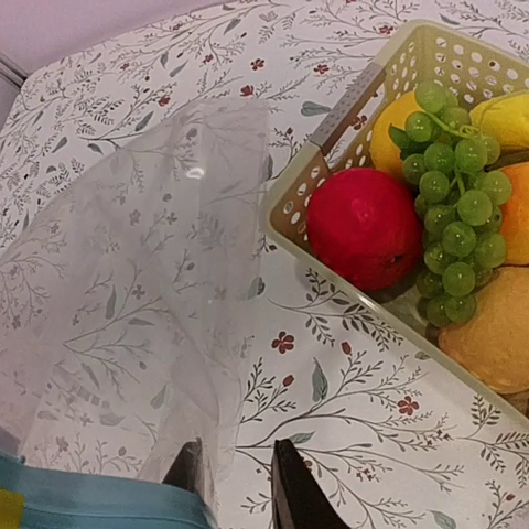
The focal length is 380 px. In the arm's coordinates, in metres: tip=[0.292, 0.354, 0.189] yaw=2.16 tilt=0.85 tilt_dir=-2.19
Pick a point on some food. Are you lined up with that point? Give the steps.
Food: at (364, 226)
Going straight down, the gripper lands at: (331, 409)
Offset right in the picture ~ 0.038 m
Offset up in the picture ~ 0.104 m
Picture right, in the arm's axes = (cos(yaw), sin(yaw)) = (cos(2.16), sin(2.16)) = (-0.556, 0.831)
Picture up, in the arm's axes = (-sin(yaw), cos(yaw)) = (-0.831, -0.556)
Move = offset right * picture right + offset up * picture up = 0.038 * (-0.556, 0.831) + 0.104 * (-0.831, -0.556) = (-0.108, -0.026) m
New position = tip + move = (0.292, 0.354) + (-0.108, -0.026) = (0.184, 0.328) m
Distance to move = sqrt((-0.108)**2 + (-0.026)**2) = 0.111 m
Lined up (within 0.02 m)? 0.111 >= 0.02, so no
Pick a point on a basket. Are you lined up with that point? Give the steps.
Basket: at (424, 50)
Going straight down, the gripper lands at: (331, 409)
Offset right in the picture ~ 0.119 m
Offset up in the picture ~ 0.251 m
Picture right, in the arm's axes = (cos(yaw), sin(yaw)) = (cos(2.16), sin(2.16)) = (-0.556, 0.831)
Picture up, in the arm's axes = (-sin(yaw), cos(yaw)) = (-0.831, -0.556)
Move = offset right * picture right + offset up * picture up = 0.119 * (-0.556, 0.831) + 0.251 * (-0.831, -0.556) = (-0.275, -0.041) m
New position = tip + move = (0.292, 0.354) + (-0.275, -0.041) = (0.017, 0.313) m
Distance to move = sqrt((-0.275)**2 + (-0.041)**2) = 0.278 m
Lined up (within 0.02 m)? 0.278 >= 0.02, so no
